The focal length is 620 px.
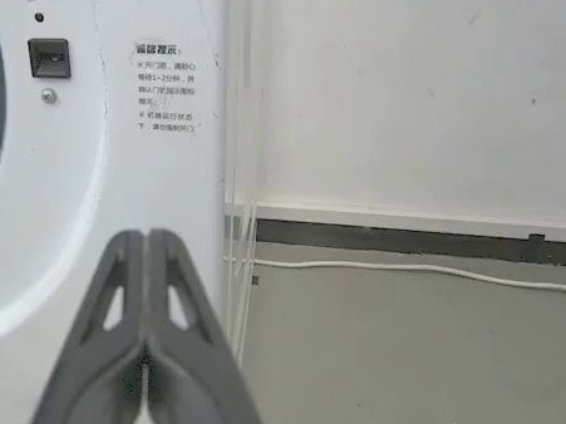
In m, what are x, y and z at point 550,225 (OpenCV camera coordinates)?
(0.360, 0.017, 0.958)

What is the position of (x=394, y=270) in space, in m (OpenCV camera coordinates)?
(0.155, 0.084, 0.960)

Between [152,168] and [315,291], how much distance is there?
60.8 centimetres

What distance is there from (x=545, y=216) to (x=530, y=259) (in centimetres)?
6.8

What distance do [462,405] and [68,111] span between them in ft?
2.00

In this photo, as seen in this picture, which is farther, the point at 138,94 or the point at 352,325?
the point at 352,325

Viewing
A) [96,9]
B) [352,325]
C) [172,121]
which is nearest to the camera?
[96,9]

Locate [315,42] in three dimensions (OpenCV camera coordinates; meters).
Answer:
(0.038, -0.223, 0.828)

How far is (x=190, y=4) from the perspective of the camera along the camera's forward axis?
0.28 metres

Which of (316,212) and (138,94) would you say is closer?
(138,94)

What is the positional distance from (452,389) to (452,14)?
45.1cm

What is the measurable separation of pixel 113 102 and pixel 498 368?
0.66 meters

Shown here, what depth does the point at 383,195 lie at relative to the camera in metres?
0.94

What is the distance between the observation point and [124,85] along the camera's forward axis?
11.91 inches

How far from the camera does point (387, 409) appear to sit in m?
0.75

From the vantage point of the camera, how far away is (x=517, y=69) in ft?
2.78

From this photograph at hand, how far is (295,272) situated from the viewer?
0.94m

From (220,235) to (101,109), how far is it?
0.10 m

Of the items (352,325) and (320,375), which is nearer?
(320,375)

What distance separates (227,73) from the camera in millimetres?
304

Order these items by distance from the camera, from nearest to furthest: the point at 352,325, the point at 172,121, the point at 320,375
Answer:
1. the point at 172,121
2. the point at 320,375
3. the point at 352,325

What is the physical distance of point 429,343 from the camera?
2.775 feet

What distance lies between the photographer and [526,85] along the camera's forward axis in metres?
0.86
